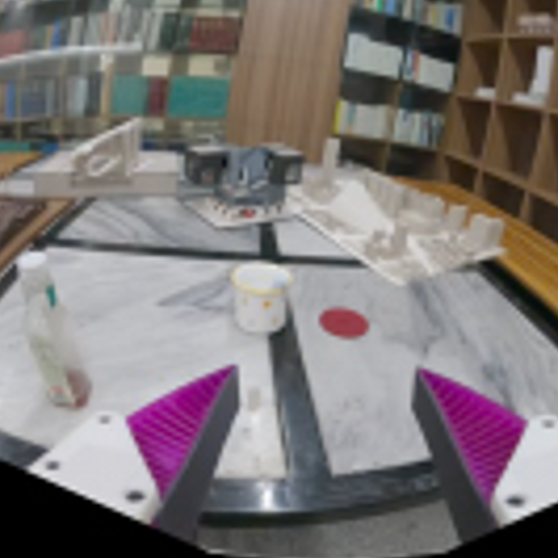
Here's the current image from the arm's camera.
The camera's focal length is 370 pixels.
Work out how far the pale marbled table at pixel (404, 375) is from the camera's viewpoint. It's 0.55m away.
At which pixel can you see a white cup, and how far away, in m? (262, 299), 0.57m
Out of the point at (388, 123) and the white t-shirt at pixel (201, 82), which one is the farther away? I don't see any white t-shirt in this image.
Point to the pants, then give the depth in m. This photo doesn't show any pants.
If I drew a straight line from the point at (60, 203) to the point at (518, 6), how long would it be? It comes to 2.81m.
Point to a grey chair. I can't find the grey chair in this picture.
